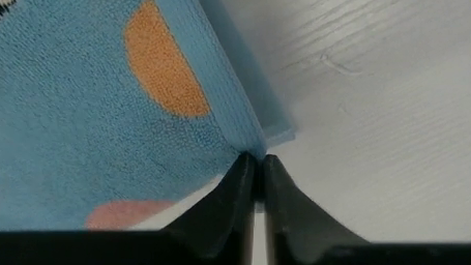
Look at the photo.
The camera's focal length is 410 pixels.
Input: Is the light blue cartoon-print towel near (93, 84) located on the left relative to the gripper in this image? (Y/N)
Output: Y
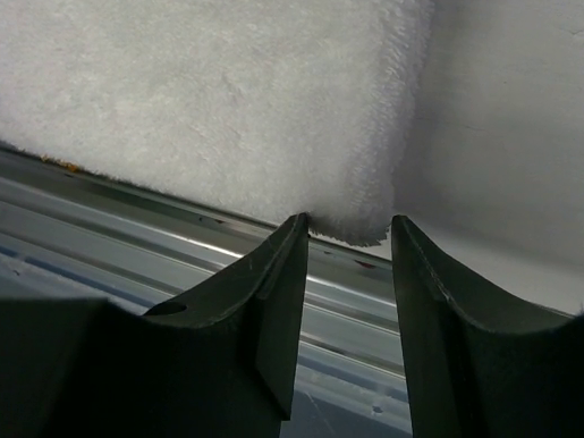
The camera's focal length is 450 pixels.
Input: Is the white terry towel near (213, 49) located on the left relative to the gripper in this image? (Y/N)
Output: Y
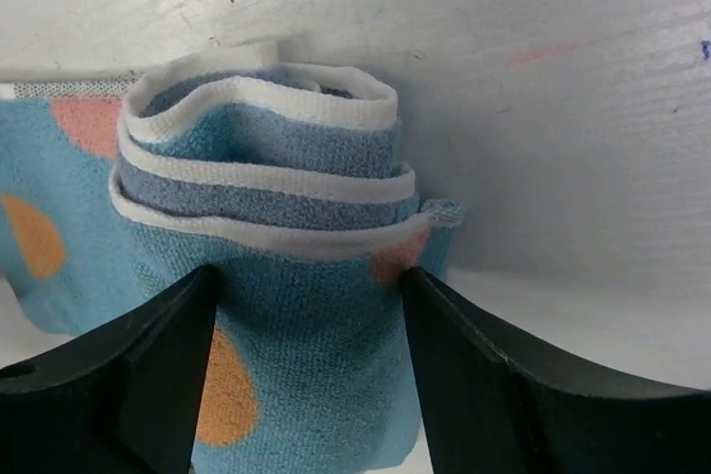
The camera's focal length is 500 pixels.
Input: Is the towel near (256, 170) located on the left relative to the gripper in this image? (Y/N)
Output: Y
